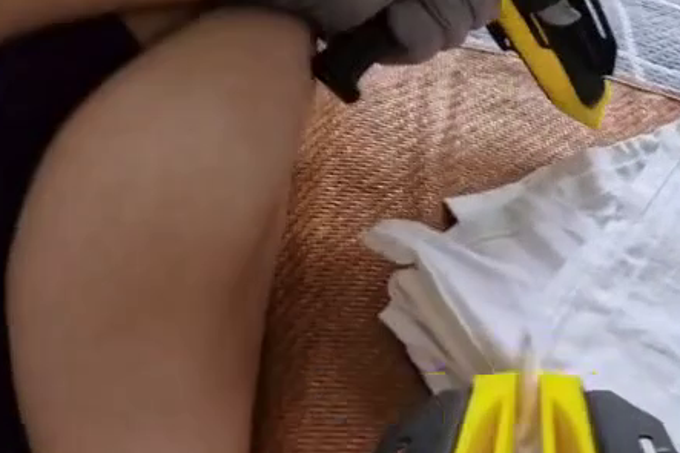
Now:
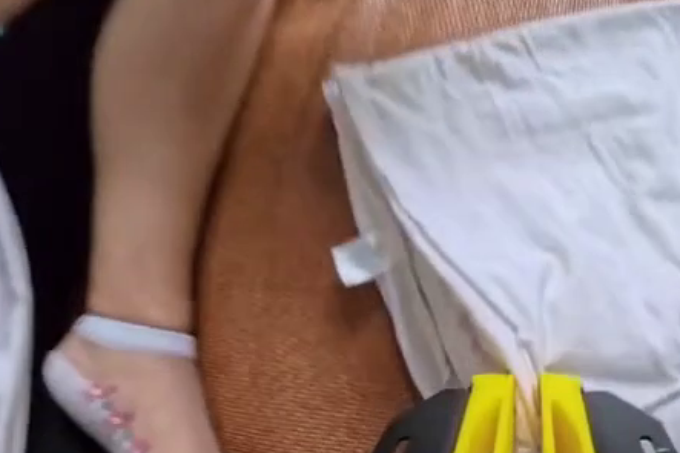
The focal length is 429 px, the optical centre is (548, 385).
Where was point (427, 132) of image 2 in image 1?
hidden
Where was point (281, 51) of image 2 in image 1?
[316, 265]
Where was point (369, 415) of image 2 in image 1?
out of view
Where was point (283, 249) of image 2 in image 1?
out of view
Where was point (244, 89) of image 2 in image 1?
[265, 325]
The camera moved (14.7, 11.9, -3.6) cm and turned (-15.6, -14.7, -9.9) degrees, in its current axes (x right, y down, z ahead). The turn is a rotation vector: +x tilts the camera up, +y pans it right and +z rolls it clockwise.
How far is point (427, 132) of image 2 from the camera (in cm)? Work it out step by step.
Match in image 1: hidden, so can't triangulate
Estimated depth ≈ 22.3 cm
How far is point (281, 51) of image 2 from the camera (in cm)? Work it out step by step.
Match in image 1: (316, 265)
Lens distortion: too large to triangulate
Estimated depth ≈ 22.3 cm
